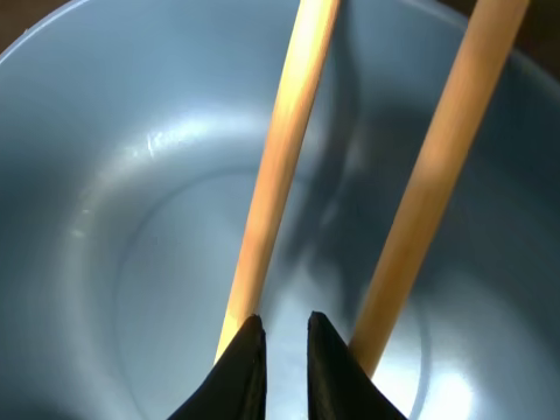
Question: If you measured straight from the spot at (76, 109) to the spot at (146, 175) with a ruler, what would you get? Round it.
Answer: 3 cm

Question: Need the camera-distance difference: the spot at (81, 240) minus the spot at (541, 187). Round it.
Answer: 7 cm

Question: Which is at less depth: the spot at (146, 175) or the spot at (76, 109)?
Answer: the spot at (76, 109)

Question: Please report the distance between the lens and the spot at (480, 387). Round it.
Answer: 10 cm

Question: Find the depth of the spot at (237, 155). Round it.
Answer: 13 cm

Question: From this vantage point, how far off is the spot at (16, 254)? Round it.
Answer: 14 cm

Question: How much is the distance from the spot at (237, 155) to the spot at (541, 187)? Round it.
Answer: 9 cm

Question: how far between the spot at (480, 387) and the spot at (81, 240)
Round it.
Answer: 14 cm

